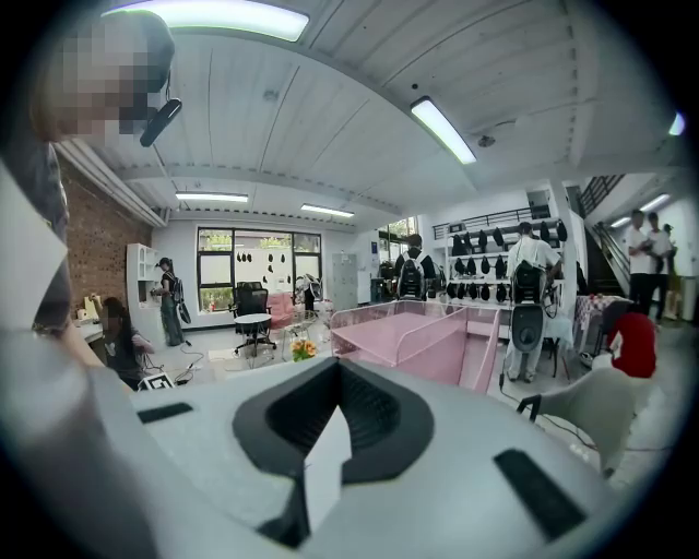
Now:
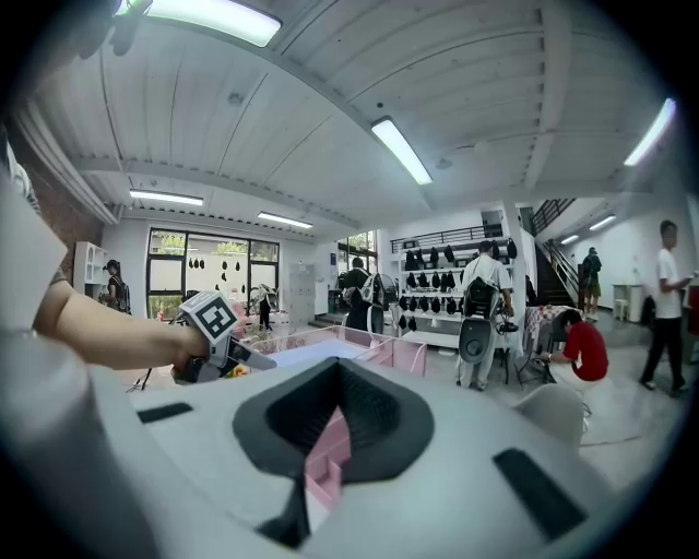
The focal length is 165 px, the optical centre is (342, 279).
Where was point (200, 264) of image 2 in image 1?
[247, 258]
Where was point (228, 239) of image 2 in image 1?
[272, 233]
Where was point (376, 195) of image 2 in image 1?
[417, 179]
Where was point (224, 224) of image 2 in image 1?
[267, 219]
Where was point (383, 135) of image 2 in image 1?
[423, 116]
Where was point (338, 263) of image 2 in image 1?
[379, 252]
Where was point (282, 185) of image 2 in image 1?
[322, 176]
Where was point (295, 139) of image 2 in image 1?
[333, 128]
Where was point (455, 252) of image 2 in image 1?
[505, 235]
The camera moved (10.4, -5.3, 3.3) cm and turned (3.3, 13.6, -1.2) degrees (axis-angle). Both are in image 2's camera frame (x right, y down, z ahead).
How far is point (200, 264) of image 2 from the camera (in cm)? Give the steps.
In image 1: (247, 258)
Lens distortion: too large to triangulate
Depth by eye ≈ 331.8 cm
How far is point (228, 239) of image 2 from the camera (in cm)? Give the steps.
In image 1: (272, 233)
Lens distortion: too large to triangulate
Depth by eye ≈ 382.7 cm
